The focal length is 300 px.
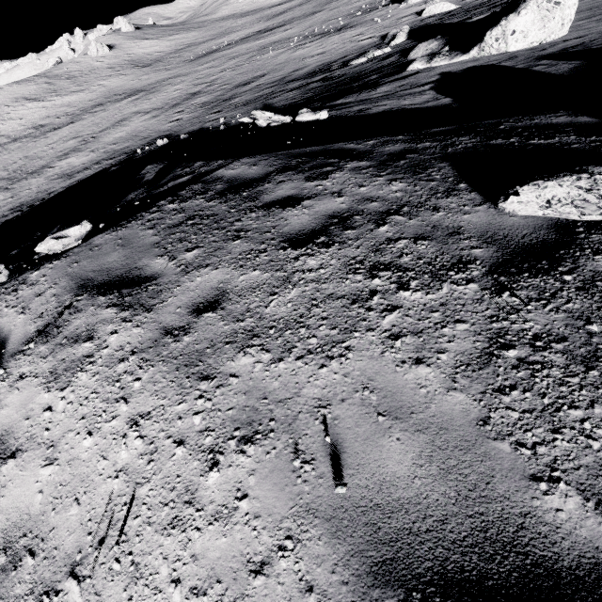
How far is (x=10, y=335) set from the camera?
3.58m

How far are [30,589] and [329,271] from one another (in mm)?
3203

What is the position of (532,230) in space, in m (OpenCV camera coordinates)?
(2.26, -0.68, 2.94)

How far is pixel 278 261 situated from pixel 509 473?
8.51 feet

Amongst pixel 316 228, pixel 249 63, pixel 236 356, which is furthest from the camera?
pixel 249 63

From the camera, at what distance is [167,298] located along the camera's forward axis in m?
3.26

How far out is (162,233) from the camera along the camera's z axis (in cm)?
429

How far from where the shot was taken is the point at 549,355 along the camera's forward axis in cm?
210

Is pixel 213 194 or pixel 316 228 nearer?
pixel 316 228

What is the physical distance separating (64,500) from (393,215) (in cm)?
401

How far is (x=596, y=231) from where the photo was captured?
2.77m

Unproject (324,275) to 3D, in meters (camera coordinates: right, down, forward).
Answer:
(0.23, -0.26, 3.06)

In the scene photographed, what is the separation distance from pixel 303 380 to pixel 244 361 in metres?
0.55

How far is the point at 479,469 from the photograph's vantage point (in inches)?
68.3

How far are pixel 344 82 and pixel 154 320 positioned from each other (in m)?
21.2

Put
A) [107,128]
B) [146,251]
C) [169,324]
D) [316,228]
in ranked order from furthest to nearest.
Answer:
[107,128], [146,251], [316,228], [169,324]

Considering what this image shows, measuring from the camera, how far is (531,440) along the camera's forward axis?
1.78 meters

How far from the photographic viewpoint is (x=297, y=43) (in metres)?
36.3

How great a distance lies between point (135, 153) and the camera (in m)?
22.4

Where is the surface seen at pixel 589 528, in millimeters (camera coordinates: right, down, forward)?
(1430, 1127, 1493)

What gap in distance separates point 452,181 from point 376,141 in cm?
240

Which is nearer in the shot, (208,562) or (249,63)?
(208,562)

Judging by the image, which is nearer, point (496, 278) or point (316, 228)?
point (496, 278)
